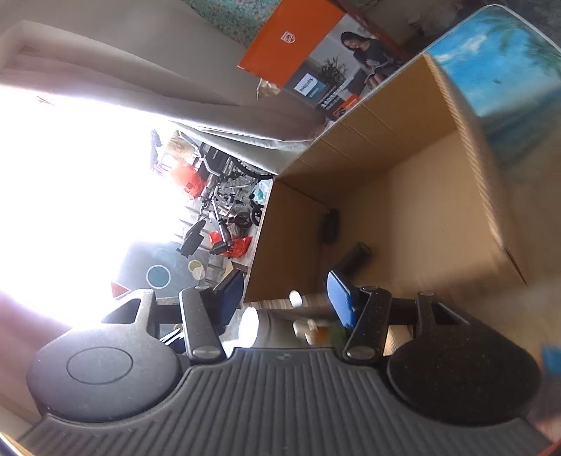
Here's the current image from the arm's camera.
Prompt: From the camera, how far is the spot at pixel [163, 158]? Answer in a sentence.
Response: In this image, the depth of the spot at pixel [163, 158] is roughly 94.6 inches.

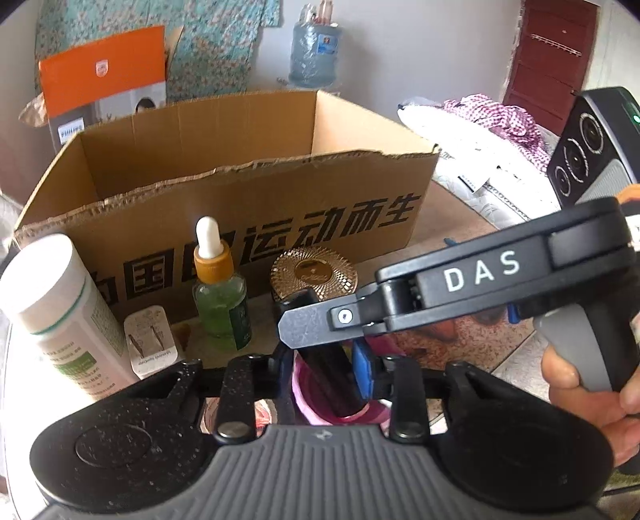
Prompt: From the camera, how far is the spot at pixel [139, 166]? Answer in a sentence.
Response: In this image, the depth of the spot at pixel [139, 166] is roughly 11.9 inches.

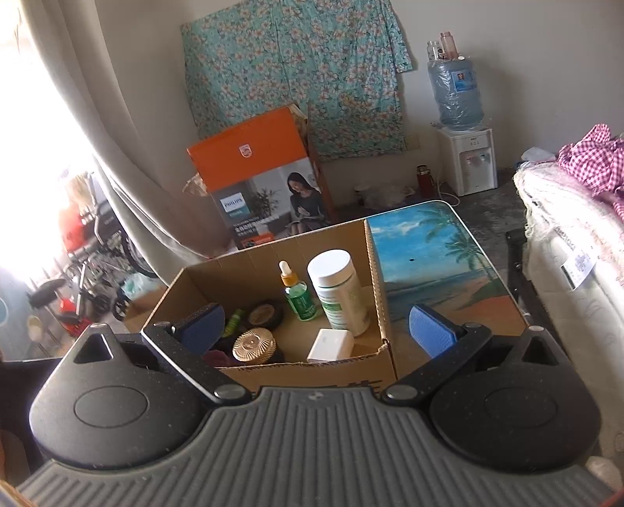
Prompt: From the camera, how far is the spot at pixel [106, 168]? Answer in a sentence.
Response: In this image, the depth of the spot at pixel [106, 168] is roughly 44.9 inches.

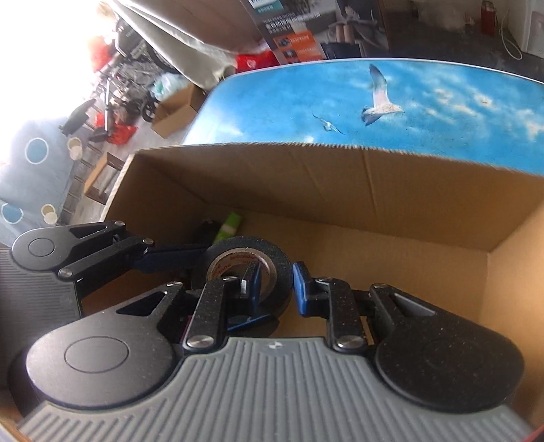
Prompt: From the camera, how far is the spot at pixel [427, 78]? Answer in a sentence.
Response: In this image, the depth of the spot at pixel [427, 78] is roughly 10.0 inches.

